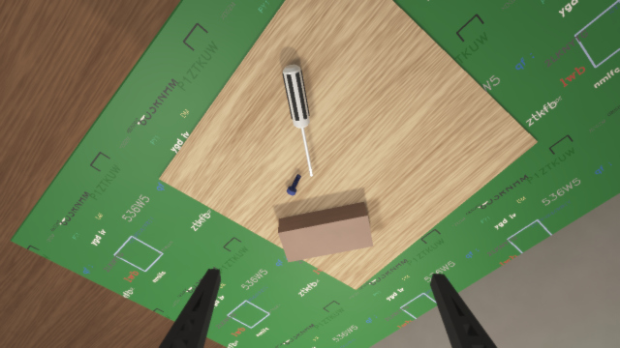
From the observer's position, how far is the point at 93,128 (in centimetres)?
40.3

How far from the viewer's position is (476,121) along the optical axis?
411 millimetres

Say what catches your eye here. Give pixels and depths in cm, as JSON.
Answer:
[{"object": "bolt", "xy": [292, 188], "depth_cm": 44.0}, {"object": "block", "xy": [325, 232], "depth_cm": 45.1}, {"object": "screwdriver", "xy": [297, 102], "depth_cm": 37.4}]

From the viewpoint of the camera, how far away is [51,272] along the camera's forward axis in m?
1.786

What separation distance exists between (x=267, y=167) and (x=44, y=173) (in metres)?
1.473

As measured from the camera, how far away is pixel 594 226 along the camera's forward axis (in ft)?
2.036

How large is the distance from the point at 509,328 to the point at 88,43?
1.414 metres

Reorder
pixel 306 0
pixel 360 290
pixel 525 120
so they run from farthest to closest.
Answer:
pixel 360 290 → pixel 525 120 → pixel 306 0

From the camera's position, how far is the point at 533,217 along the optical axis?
0.487 metres

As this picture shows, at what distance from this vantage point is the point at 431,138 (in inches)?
16.54

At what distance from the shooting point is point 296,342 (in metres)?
0.611

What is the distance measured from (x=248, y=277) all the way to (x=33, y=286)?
1856mm

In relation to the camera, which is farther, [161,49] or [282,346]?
[282,346]

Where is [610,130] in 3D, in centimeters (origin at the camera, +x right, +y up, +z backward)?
(33.9, 4.9, -42.5)

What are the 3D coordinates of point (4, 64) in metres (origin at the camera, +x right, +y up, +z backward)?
(-1.035, 0.372, -1.275)

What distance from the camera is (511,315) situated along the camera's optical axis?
0.635 meters

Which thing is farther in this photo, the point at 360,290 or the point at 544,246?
the point at 544,246

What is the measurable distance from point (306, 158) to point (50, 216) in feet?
1.067
